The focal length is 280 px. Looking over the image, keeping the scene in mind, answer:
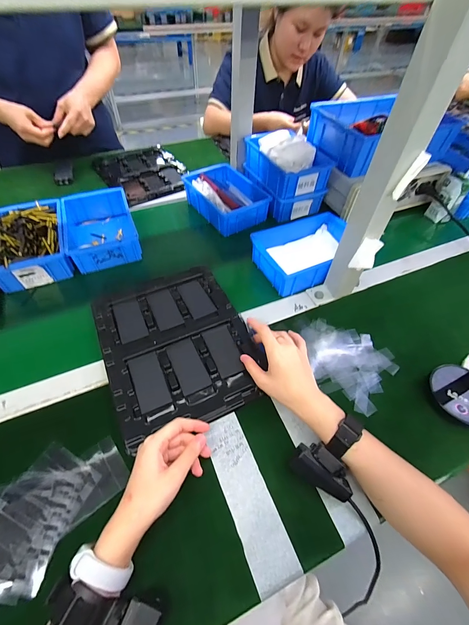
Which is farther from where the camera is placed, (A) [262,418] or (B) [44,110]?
(B) [44,110]

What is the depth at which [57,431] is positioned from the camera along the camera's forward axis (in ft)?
2.084

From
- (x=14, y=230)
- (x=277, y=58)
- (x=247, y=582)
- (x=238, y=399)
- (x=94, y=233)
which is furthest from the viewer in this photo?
(x=277, y=58)

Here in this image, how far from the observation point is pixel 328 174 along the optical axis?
65.3cm

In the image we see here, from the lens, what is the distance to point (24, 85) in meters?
0.716

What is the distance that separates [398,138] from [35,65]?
864 mm

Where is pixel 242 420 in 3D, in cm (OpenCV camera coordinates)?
(1.1, 15.2, 40.1)

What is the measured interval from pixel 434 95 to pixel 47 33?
0.855m

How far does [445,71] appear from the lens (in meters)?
0.276

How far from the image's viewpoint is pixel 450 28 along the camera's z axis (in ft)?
0.842

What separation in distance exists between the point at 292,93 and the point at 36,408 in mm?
1238

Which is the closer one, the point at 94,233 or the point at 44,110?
the point at 94,233

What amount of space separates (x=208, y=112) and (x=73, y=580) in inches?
46.63

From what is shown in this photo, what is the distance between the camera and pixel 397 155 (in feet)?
1.114

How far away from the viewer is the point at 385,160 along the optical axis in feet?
1.167

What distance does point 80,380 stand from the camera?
0.424 meters

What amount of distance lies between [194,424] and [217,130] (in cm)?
100.6

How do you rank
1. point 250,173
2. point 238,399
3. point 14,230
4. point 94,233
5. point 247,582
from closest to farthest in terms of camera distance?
point 247,582, point 238,399, point 14,230, point 94,233, point 250,173

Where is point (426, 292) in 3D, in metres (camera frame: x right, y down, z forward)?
(0.421, -0.044, 0.626)

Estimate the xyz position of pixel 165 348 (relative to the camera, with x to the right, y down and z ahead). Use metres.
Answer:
(-0.109, 0.057, 0.448)

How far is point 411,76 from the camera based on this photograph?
0.297m

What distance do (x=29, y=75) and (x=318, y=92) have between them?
938 mm

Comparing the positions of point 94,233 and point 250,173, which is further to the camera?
point 250,173
